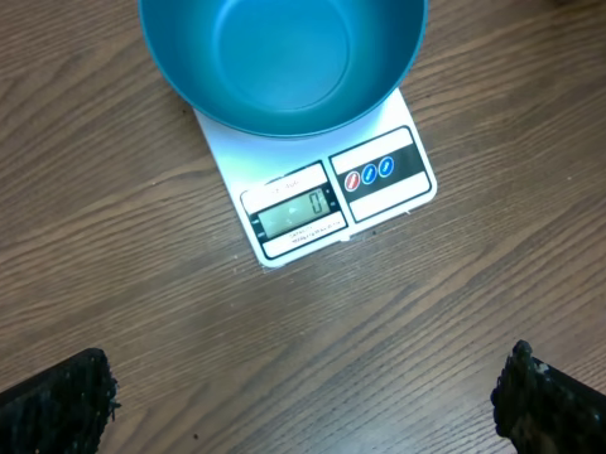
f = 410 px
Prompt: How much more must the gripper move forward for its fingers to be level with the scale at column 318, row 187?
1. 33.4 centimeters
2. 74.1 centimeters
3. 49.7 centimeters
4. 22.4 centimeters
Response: 4

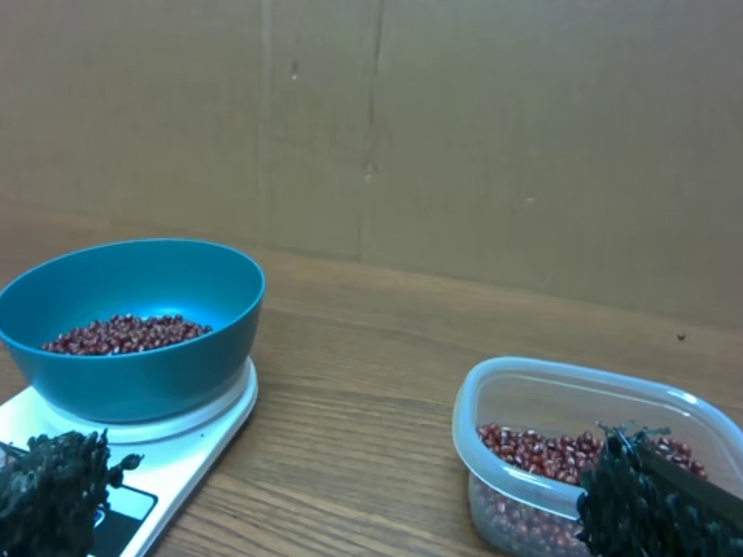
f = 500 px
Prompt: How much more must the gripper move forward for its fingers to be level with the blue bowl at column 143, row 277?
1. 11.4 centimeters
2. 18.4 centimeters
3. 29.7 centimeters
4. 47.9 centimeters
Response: 3

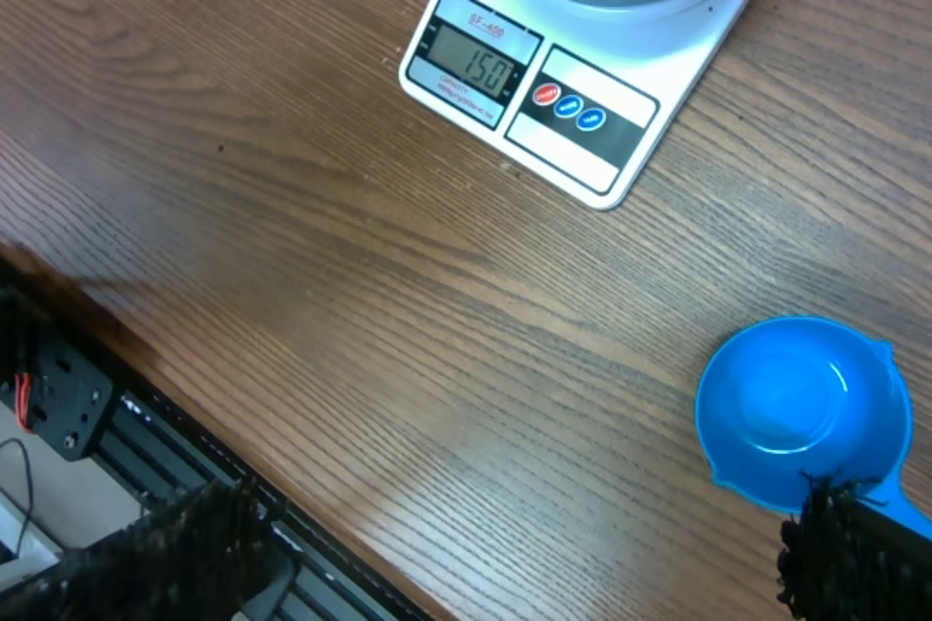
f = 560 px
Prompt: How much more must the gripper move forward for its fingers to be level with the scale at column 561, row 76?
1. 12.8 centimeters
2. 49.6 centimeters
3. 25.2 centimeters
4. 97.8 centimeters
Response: 3

